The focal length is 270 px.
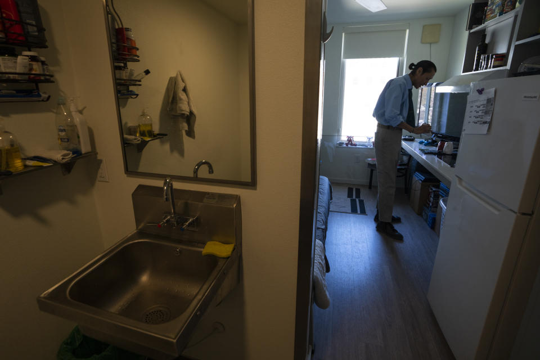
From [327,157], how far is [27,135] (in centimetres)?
351

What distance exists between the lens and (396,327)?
1845 millimetres

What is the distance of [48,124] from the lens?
118cm

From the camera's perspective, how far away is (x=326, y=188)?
2762mm

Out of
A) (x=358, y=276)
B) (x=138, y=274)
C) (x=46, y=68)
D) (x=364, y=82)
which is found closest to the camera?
(x=46, y=68)

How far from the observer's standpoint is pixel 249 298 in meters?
1.30

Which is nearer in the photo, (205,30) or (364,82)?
(205,30)

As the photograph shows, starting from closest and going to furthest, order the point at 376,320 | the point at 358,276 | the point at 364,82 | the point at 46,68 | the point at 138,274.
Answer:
the point at 46,68
the point at 138,274
the point at 376,320
the point at 358,276
the point at 364,82

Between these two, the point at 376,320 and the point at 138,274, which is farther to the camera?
the point at 376,320

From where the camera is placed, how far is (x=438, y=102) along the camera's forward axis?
3.64 metres

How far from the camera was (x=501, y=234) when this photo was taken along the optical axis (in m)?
1.25

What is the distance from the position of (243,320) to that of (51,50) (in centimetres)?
148

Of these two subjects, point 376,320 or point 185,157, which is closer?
point 185,157

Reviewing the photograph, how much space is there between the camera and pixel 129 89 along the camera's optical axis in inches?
48.3

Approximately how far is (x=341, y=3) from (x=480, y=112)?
2654 millimetres

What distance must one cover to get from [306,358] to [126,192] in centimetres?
129

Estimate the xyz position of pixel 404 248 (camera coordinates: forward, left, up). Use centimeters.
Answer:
(277, -136, -70)

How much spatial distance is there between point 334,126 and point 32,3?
4321mm

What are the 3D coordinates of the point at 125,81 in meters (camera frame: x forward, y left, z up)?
(1.21, 0.64, 0.44)

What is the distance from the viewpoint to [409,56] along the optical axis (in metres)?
4.16

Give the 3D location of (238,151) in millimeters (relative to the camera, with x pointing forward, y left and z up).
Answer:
(1114, 129, 118)

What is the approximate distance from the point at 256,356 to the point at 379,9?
10.8 feet

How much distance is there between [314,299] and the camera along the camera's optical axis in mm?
1571
